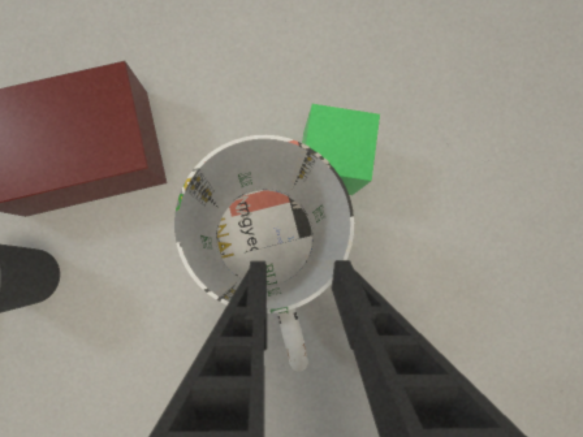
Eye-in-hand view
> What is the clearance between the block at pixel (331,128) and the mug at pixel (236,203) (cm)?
0.5 cm
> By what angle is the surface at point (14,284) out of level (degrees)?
88 deg
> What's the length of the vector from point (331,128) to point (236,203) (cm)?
8.9 cm
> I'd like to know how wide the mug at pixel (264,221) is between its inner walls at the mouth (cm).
8.1 cm
